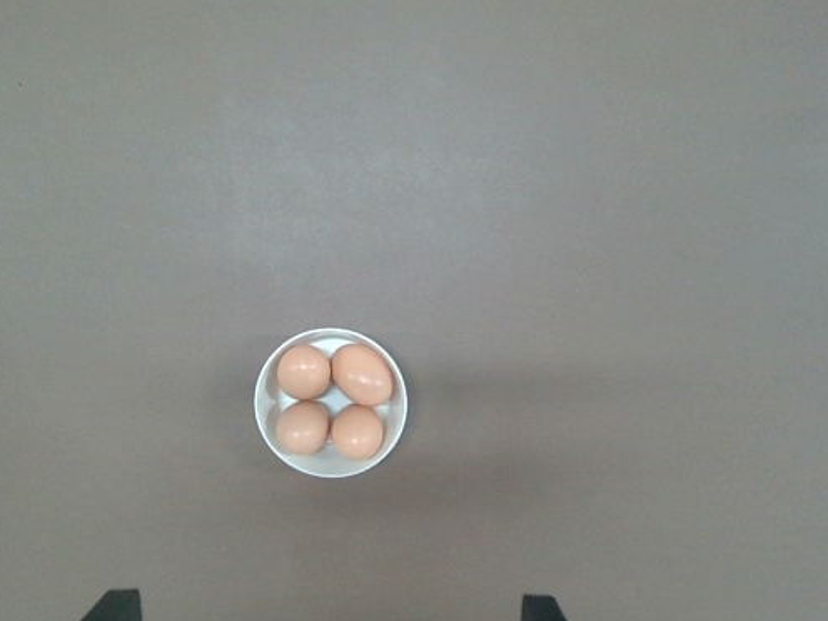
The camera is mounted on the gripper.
The approach-axis offset between the TCP and the brown egg at 359,426 is 13.5 inches.
The separation between the fingertips and the bowl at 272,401 measures 14.5 inches.
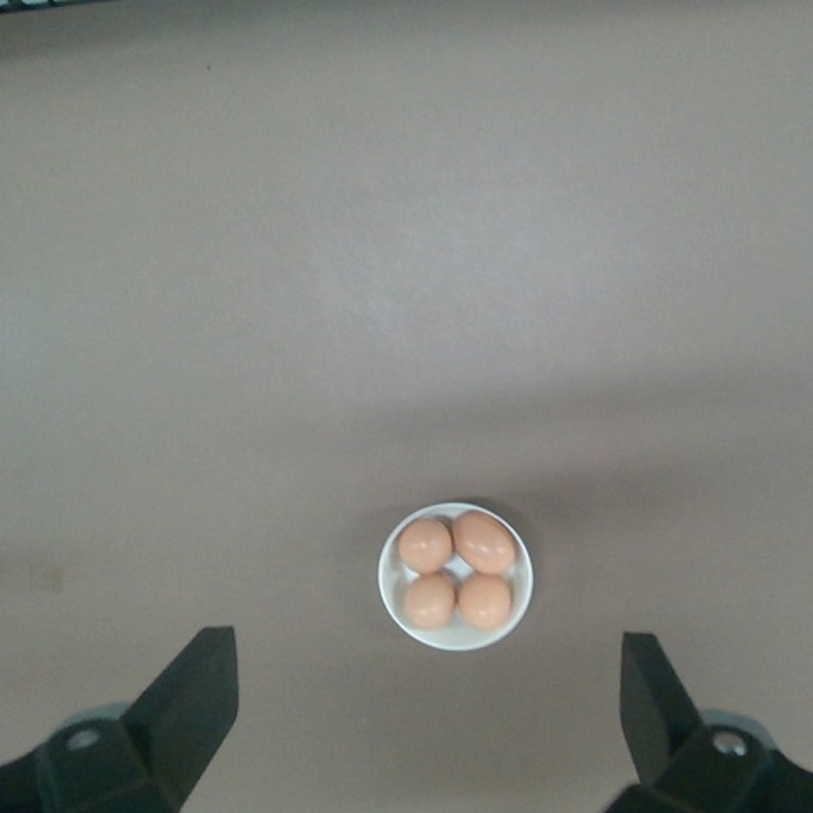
The approach-axis offset between the TCP and the bowl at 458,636 is 13.4 inches.
The separation between the fingertips and the brown egg at 483,541 measures 13.6 inches.
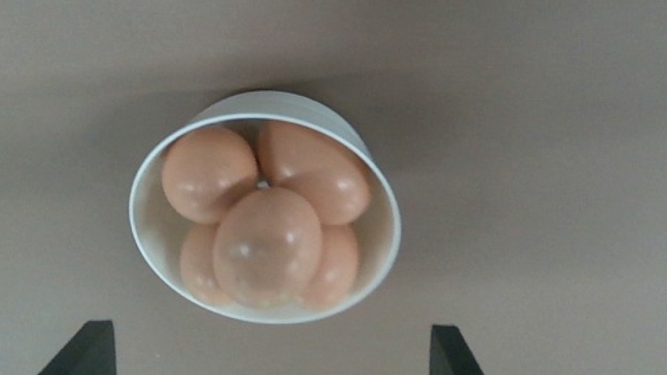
The approach-axis offset between the TCP and the bowl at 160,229 is 3.7 inches.
The separation between the fingertips and the brown egg at 268,247 measures 1.9 inches.
